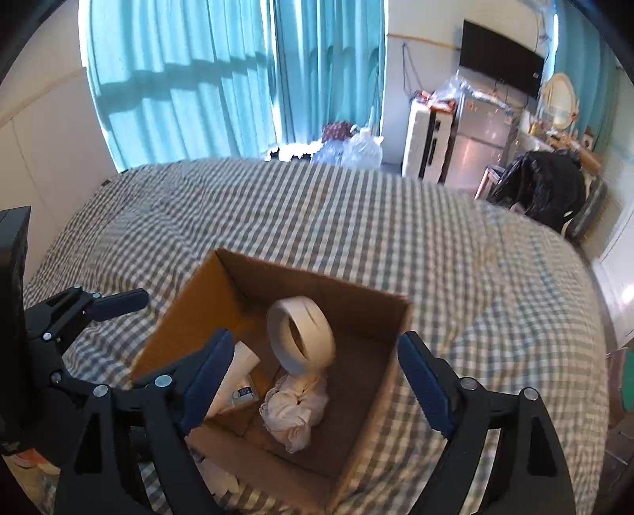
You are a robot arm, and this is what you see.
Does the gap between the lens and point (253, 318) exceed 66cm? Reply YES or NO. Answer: NO
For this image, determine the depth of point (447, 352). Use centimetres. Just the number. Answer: 26.4
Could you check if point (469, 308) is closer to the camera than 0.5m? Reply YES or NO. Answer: YES
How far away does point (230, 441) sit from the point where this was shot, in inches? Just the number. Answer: 8.1
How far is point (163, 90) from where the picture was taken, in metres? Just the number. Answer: 0.766
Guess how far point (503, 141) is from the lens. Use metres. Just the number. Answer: 1.194
